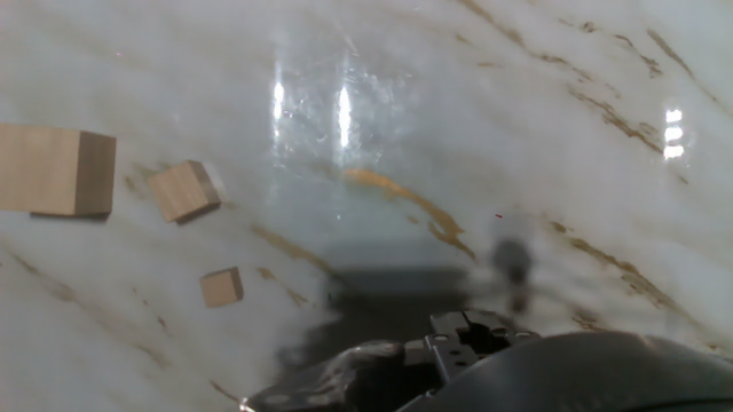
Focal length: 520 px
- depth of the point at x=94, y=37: 13 in
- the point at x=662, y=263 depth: 15 in
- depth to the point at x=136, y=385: 14 in
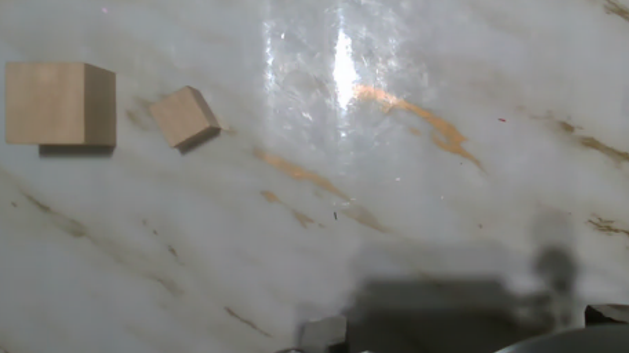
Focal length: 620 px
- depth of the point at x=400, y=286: 17 in
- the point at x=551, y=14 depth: 16 in
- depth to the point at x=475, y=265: 17 in
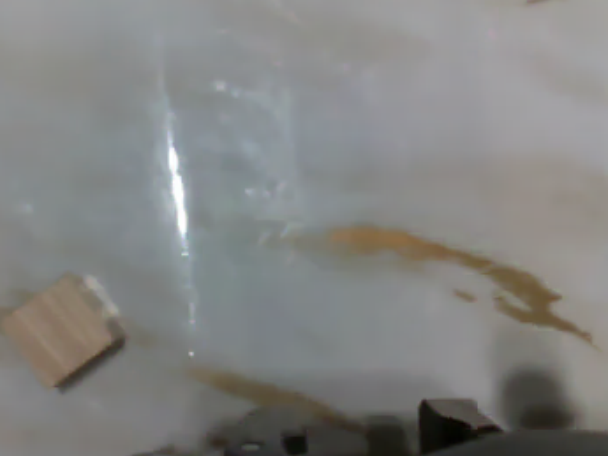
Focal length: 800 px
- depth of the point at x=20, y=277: 12 in
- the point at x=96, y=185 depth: 12 in
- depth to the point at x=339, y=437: 12 in
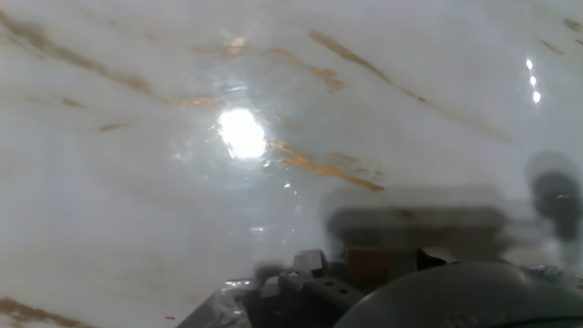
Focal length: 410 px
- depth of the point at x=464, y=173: 9 in
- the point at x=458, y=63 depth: 9 in
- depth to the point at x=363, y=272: 7 in
